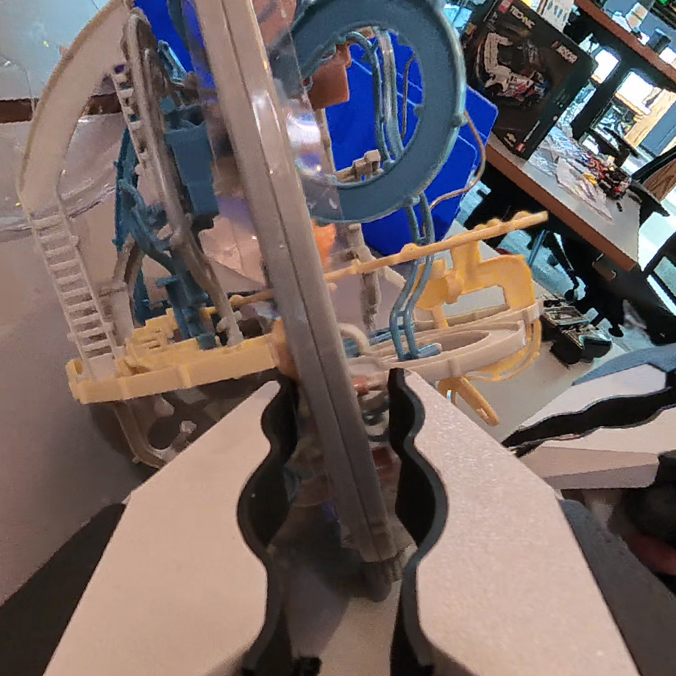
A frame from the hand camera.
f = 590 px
Query: Looking at this photo, is the spot at (533, 124) or the spot at (364, 340) farther from where the picture was taken?
Result: spot at (533, 124)
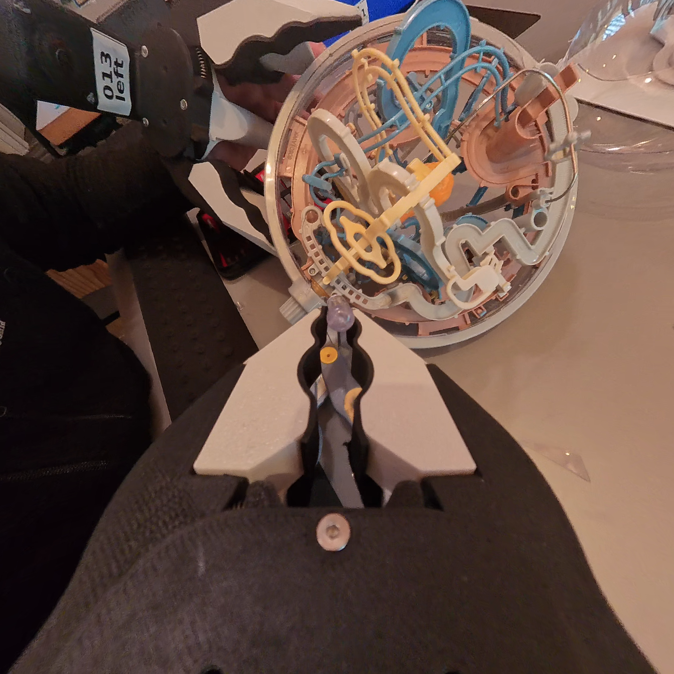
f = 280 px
Query: Looking at this photo, is the grey desk at (547, 437) or the spot at (250, 445) farther from where the picture was taken?
Result: grey desk at (547, 437)
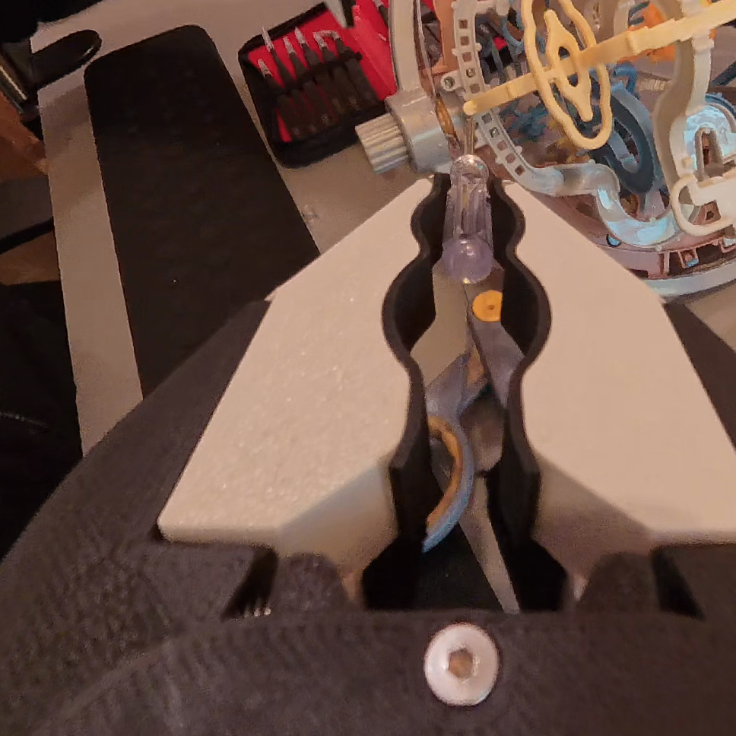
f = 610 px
Query: Looking at this photo, is the small screwdriver at (465, 223) or the black foam mat at (182, 184) farther from where the picture was taken?
Result: black foam mat
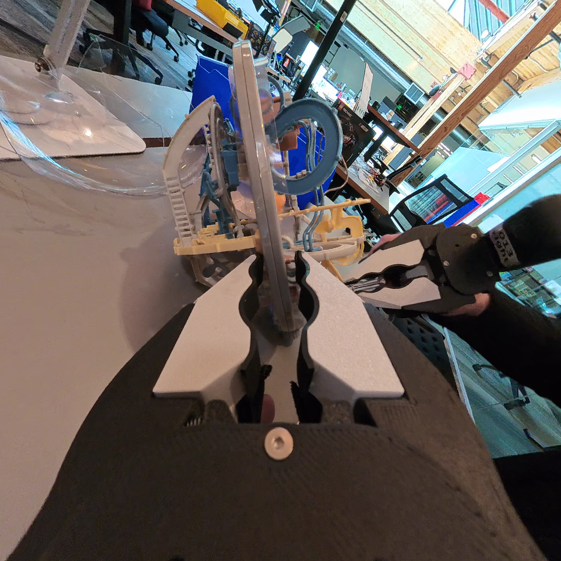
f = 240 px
Query: Looking at this photo, is the spot at (478, 200) or the maze tracks at (212, 188) farther from where the picture was taken?
Result: spot at (478, 200)
